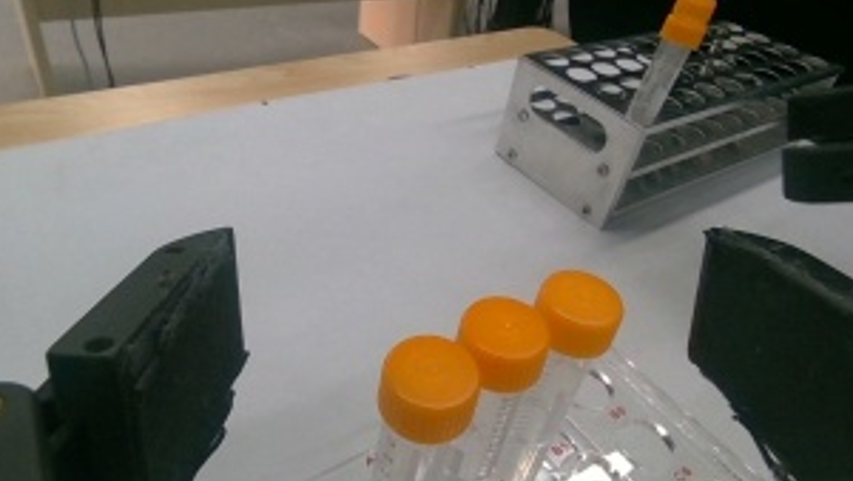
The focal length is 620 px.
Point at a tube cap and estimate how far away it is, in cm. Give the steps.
Pixel: (504, 342)
Edges: (484, 300), (530, 382)
Span in the image = √((530 − 484)² + (382 − 300)²) = 94 px
Physical span ≈ 2.1 cm
Depth = focal length × physical span ÷ span in the image = 620 × 2.1 ÷ 94 = 13.9 cm
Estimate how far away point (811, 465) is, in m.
0.080
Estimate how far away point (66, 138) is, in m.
0.393
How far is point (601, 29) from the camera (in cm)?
145.8
